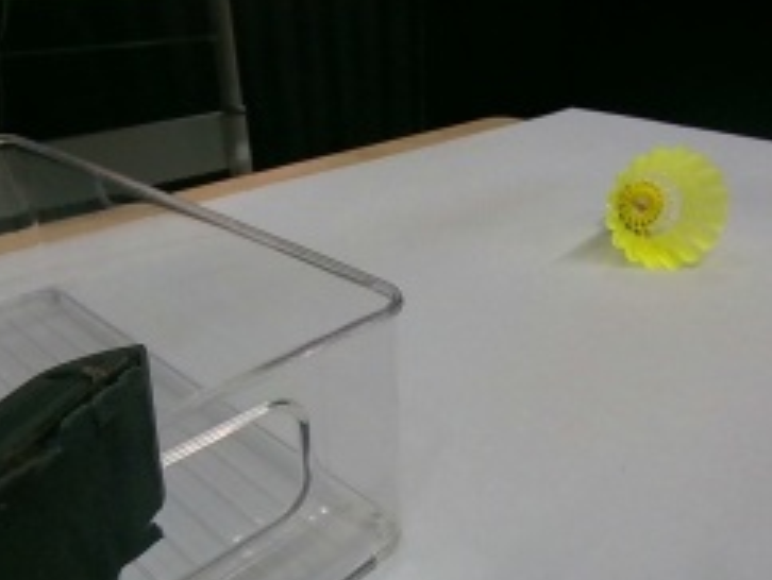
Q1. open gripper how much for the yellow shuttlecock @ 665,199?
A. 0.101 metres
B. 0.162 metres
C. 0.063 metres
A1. C

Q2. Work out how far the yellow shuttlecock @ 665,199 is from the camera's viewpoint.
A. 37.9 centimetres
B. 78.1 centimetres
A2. A

